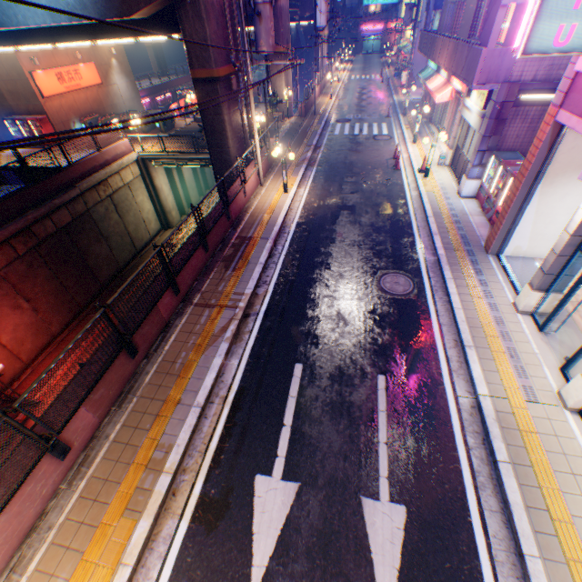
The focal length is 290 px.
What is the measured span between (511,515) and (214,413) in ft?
19.7

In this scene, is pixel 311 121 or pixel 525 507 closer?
pixel 525 507

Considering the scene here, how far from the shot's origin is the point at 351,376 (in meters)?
7.41

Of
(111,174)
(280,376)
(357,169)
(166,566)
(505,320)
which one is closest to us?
(166,566)

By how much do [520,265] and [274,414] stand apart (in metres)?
9.48

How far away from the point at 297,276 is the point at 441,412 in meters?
5.93

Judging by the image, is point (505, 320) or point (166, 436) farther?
point (505, 320)

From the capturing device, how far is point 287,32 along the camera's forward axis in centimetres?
2409

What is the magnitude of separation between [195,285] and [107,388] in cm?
421

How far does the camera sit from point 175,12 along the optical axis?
13.0 meters

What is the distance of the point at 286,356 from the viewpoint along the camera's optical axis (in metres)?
7.96

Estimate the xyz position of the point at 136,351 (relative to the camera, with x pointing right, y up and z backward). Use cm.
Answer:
(-393, -154, -742)

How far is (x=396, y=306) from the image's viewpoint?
9.07m

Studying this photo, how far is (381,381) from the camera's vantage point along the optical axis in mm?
7246

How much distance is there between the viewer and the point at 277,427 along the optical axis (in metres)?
6.56

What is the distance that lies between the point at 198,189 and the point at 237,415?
88.9 ft

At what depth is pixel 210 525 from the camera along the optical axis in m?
5.34

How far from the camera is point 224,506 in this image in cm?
554

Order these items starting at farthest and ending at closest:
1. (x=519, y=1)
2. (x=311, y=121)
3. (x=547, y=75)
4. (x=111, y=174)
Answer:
(x=311, y=121) → (x=111, y=174) → (x=547, y=75) → (x=519, y=1)

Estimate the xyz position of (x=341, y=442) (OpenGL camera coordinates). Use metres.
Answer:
(1.08, -3.25, -6.25)

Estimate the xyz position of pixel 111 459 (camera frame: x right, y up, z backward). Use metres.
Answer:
(-3.74, -3.51, -6.06)

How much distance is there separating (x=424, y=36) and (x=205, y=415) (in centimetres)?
2842

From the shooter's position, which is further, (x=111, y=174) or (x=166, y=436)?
(x=111, y=174)
